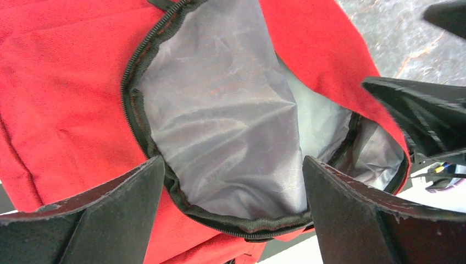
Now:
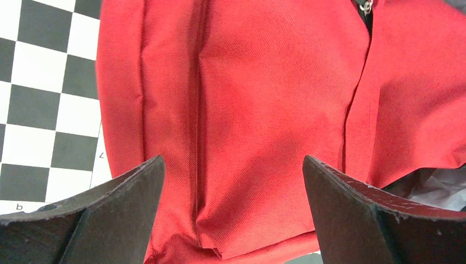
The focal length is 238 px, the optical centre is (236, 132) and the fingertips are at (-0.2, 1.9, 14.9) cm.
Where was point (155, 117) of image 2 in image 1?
[44, 184]
